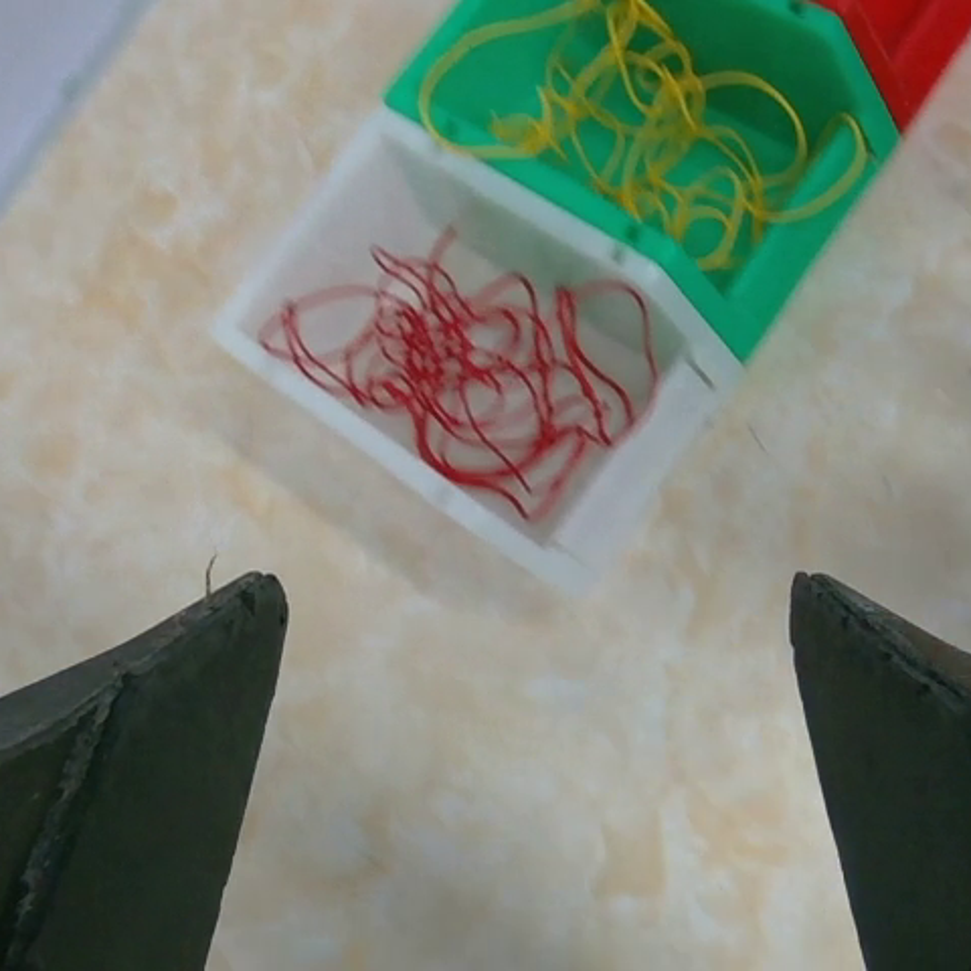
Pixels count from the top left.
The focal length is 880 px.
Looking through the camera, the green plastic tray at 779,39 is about 35 cm away.
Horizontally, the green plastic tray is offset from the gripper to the right.
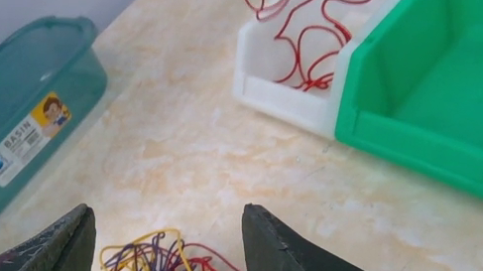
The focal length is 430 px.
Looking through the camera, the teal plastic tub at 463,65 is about 35 cm away.
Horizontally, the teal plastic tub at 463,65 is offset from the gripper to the right.
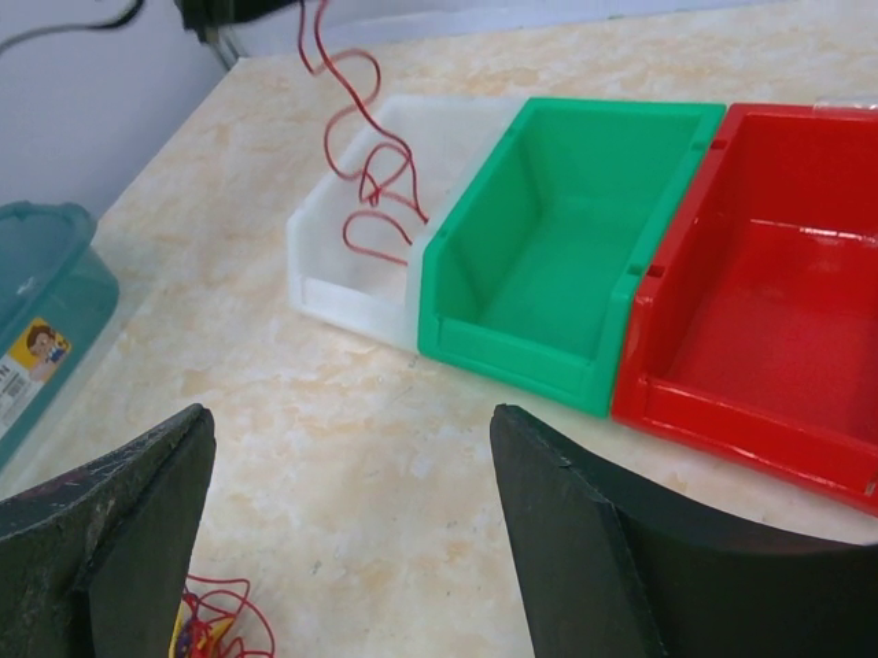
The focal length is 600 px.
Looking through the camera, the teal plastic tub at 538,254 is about 41 cm away.
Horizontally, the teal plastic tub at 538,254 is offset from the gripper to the right.
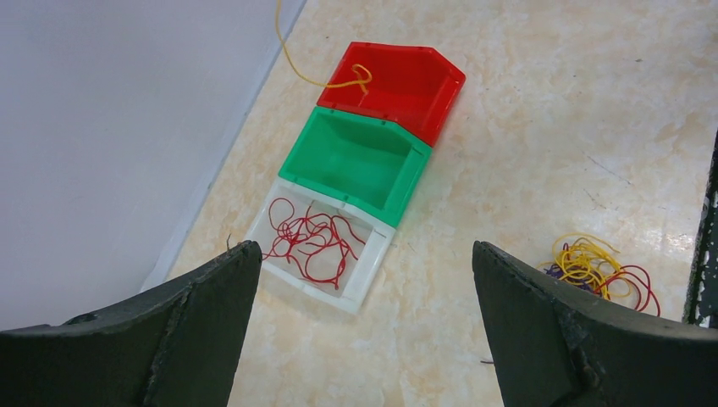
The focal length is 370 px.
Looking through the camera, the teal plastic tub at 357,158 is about 57 cm away.
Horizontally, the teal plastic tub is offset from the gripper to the left.
